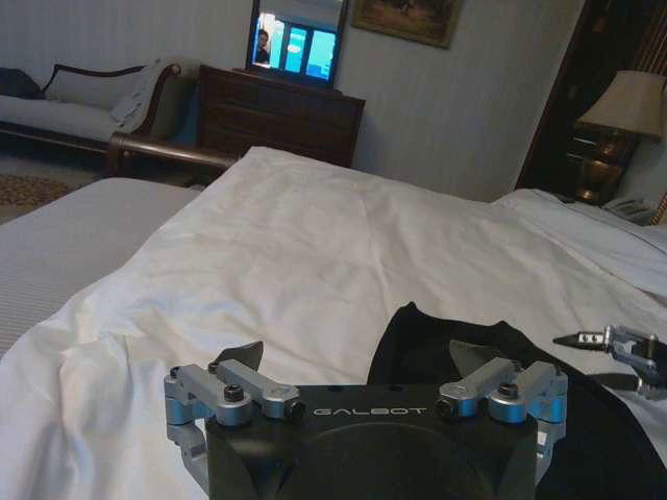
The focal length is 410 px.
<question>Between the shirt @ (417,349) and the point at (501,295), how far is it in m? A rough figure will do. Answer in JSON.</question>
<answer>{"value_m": 0.4}</answer>
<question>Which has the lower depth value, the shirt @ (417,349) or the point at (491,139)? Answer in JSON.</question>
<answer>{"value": "shirt @ (417,349)"}</answer>
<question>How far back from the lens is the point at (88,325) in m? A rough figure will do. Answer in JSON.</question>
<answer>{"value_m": 0.5}</answer>
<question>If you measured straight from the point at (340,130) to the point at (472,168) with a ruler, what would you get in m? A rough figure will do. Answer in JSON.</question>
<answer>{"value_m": 1.3}</answer>
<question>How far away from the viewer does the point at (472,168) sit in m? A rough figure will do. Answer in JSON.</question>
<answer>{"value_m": 3.6}</answer>
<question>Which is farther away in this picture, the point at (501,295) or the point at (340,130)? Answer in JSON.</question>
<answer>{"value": "point at (340,130)"}</answer>
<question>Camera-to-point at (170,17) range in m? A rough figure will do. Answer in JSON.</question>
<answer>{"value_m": 3.1}</answer>
